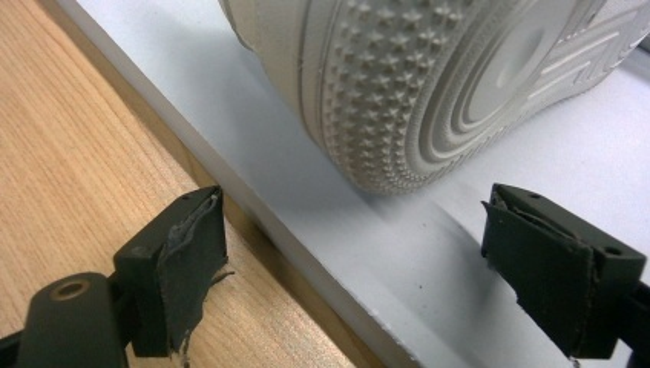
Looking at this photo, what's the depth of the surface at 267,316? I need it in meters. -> 0.100m
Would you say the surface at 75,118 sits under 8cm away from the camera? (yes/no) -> No
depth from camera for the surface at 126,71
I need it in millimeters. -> 128mm
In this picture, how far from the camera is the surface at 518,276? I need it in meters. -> 0.078m
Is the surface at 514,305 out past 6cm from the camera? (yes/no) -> Yes
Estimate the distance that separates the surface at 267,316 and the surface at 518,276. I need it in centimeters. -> 6.9cm
